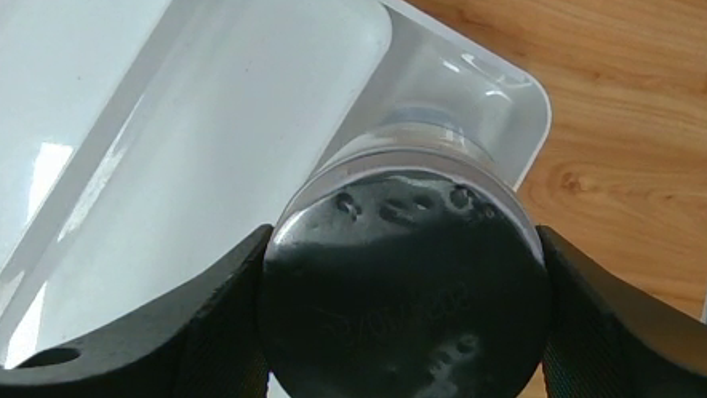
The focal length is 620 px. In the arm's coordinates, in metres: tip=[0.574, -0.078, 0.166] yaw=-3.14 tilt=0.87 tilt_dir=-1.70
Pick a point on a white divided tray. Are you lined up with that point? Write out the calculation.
White divided tray: at (138, 61)
Where the gripper would land if it went straight down: (409, 240)
Gap right in the image ≈ -0.091 m
Gap up in the image ≈ 0.057 m
Image right, in the arm's axes = (cos(yaw), sin(yaw)) = (cos(-3.14), sin(-3.14)) = (-1.000, -0.002)
Image up, in the arm's axes = (-sin(yaw), cos(yaw)) = (0.002, -1.000)
Move = gap right × image right + gap up × image up = -0.091 × (-1.000, -0.002) + 0.057 × (0.002, -1.000) = (0.091, -0.057) m
Goal = tip + move = (0.574, -0.078) + (0.091, -0.057) = (0.665, -0.135) m
Distance to move = √(0.091² + (-0.057)²) = 0.107 m
Lined up (within 0.02 m)? 0.107 ≥ 0.02, so no
